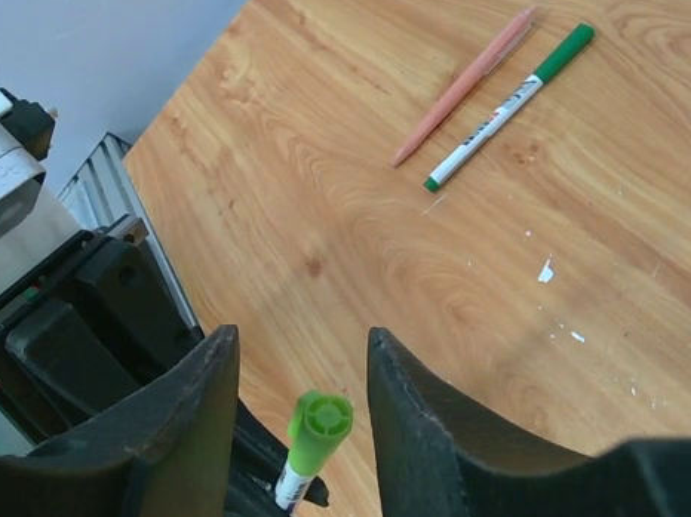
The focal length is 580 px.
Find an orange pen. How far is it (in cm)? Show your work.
Pixel: (521, 24)
Endpoints: (390, 163), (535, 9)
Apparent span = √((535 - 390)² + (163 - 9)²) = 212 px
Actual span ≈ 14.3 cm
Distance from the camera = focal length × actual span / apparent span = 580 × 14.3 / 212 = 39.1 cm
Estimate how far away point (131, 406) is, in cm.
9.2
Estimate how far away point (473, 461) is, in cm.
6.5
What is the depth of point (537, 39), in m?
0.39
